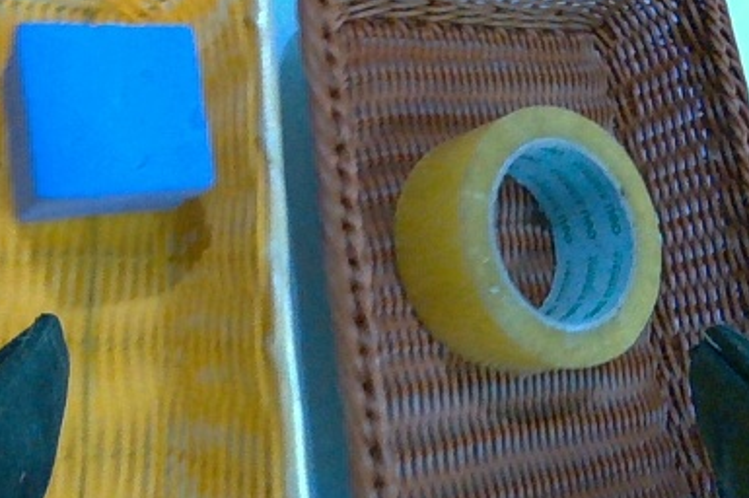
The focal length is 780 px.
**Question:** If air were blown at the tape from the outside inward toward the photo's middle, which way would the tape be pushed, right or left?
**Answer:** Left

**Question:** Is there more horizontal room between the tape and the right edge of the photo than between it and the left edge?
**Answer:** No

